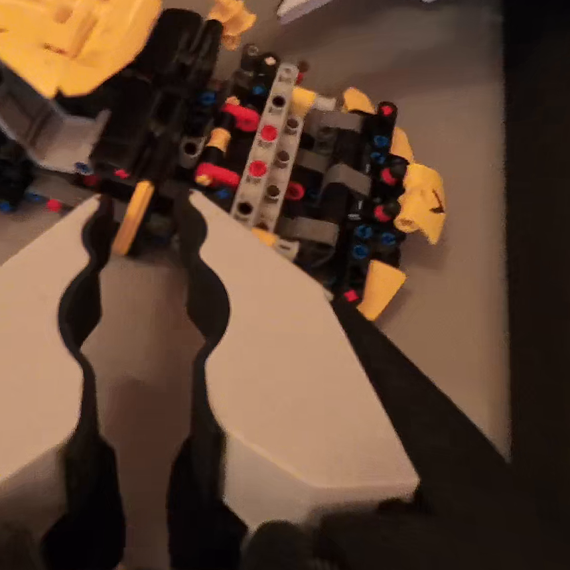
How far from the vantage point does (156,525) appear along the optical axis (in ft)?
0.518

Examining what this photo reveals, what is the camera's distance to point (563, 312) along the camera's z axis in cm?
20.7

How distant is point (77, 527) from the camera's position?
150 millimetres

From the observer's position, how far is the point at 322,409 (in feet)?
0.263

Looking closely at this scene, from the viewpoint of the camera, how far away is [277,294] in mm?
99

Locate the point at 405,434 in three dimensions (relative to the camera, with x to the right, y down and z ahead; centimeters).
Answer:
(1.5, 2.0, 7.9)

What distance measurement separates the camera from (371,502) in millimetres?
70

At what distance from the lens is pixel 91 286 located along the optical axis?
96 millimetres

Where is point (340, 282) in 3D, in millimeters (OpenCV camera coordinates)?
(16, -1, 182)

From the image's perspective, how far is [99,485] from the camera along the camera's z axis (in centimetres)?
15.6

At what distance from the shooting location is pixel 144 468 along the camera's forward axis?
0.533 ft

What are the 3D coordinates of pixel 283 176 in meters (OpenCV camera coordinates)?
(-0.002, -0.036, 0.180)
